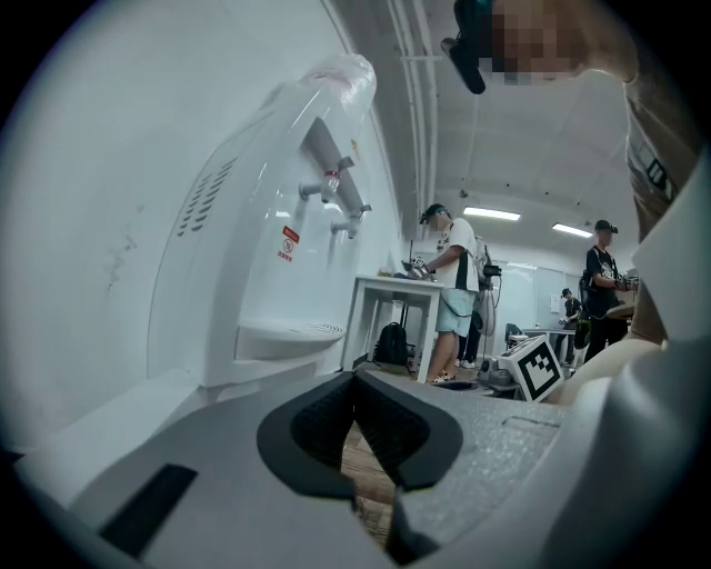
Of the point at (402, 399) and the point at (208, 206), which one is farther from the camera? The point at (208, 206)
Tell me the distance from the viewpoint to the point at (373, 235). Give it in inches. Round it. 63 in
Is the point at (378, 148) nearer to the point the photo was taken from than the point at (347, 312)? No
For this image, determine the depth of the point at (304, 265). Give it in inches. Round it. 11 in
